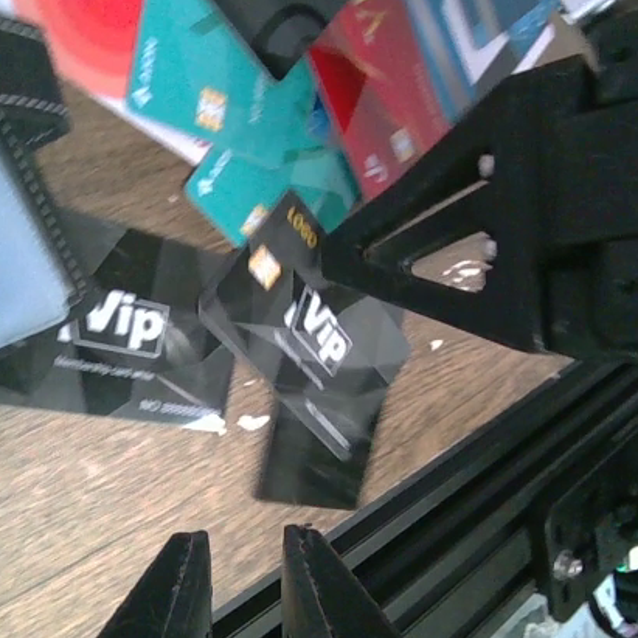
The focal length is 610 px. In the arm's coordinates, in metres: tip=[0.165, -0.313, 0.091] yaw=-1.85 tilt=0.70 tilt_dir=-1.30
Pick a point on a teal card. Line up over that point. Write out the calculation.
Teal card: at (197, 83)
Going straight down, the gripper lands at: (64, 452)
Offset right in the image ≈ 0.043 m
Offset up in the image ≈ 0.104 m
Image right, in the arm's axes = (cos(yaw), sin(yaw)) = (cos(-1.85), sin(-1.85)) = (-0.276, -0.961)
Image up, in the arm's axes = (-sin(yaw), cos(yaw)) = (0.961, -0.276)
Move = offset right × image right + offset up × image up = 0.043 × (-0.276, -0.961) + 0.104 × (0.961, -0.276) = (0.088, -0.070) m
Goal = tip + move = (0.165, -0.313) + (0.088, -0.070) = (0.253, -0.383) m
Length of the move = √(0.088² + (-0.070)²) = 0.112 m
Already lined up (within 0.02 m)? 0.112 ≥ 0.02, so no
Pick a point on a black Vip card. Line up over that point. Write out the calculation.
Black Vip card: at (138, 359)
Going straight down, the gripper lands at: (64, 452)
Offset right in the image ≈ 0.023 m
Offset up in the image ≈ 0.023 m
Image right, in the arm's axes = (cos(yaw), sin(yaw)) = (cos(-1.85), sin(-1.85)) = (-0.276, -0.961)
Image up, in the arm's axes = (-sin(yaw), cos(yaw)) = (0.961, -0.276)
Move = offset right × image right + offset up × image up = 0.023 × (-0.276, -0.961) + 0.023 × (0.961, -0.276) = (0.016, -0.028) m
Goal = tip + move = (0.165, -0.313) + (0.016, -0.028) = (0.181, -0.341) m
Length of the move = √(0.016² + (-0.028)²) = 0.032 m
Already lined up (within 0.02 m)? 0.032 ≥ 0.02, so no
